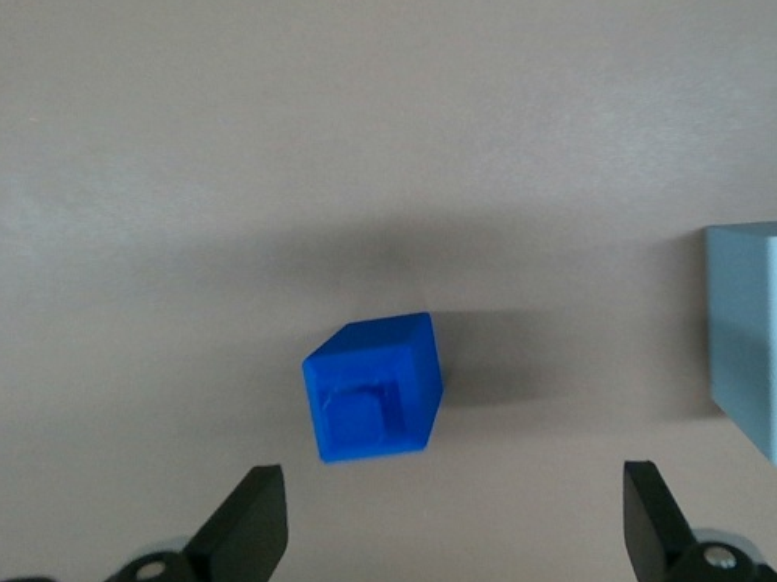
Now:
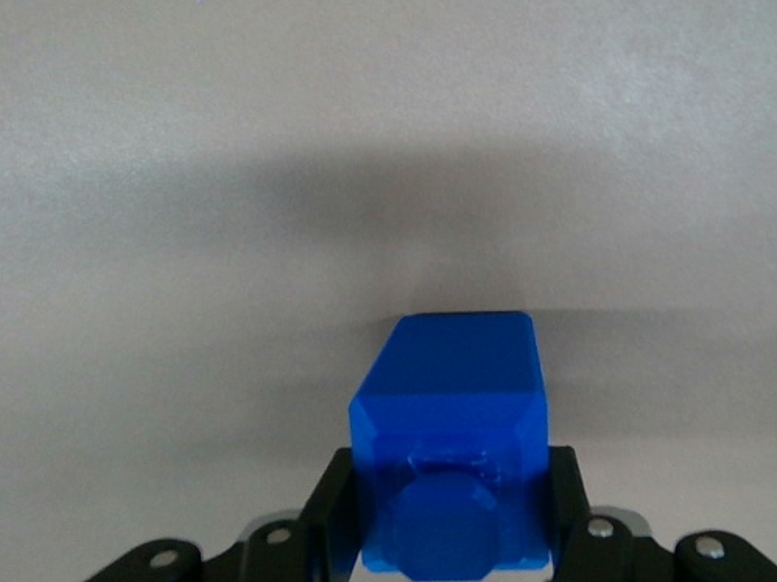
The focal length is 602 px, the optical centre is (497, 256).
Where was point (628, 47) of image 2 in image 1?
[491, 145]
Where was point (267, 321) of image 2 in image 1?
[263, 327]
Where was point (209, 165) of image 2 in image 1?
[226, 225]
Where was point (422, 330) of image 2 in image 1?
[362, 327]
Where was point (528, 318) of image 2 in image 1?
[428, 315]
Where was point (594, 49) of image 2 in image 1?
[469, 146]
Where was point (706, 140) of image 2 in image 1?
[544, 202]
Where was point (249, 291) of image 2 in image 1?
[252, 307]
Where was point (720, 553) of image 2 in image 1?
on the gripper
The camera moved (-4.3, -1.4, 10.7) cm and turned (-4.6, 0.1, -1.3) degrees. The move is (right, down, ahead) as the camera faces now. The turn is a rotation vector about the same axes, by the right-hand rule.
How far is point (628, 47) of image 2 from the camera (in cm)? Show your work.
In image 1: (491, 145)
Lens distortion: small
Corrected for the turn = (491, 145) rotated by (4.6, -0.1, 1.3) degrees = (493, 94)
Shift in x = 493 - 628 = -135 px
Pixels from centre = 493 - 497 = -4 px
Depth = (focal length · move right - pixels from centre · move ahead) / shift = (602 · (-4.3) - (-4) · 10.7) / (-135) = (-2588.6 - (-42.8)) / (-135) = -2545.8 / (-135) = 18.9 cm
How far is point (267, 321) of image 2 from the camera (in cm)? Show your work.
In image 1: (263, 327)
Lens distortion: small
Corrected for the turn = (263, 327) rotated by (4.6, -0.1, 1.3) degrees = (262, 273)
Shift in y = 273 - 321 = -48 px
Pixels from centre = 273 - 256 = 17 px
Depth = (focal length · move down - pixels from centre · move ahead) / shift = (602 · (-1.4) - 17 · 10.7) / (-48) = (-842.8 - 181.9) / (-48) = -1024.7 / (-48) = 21.3 cm
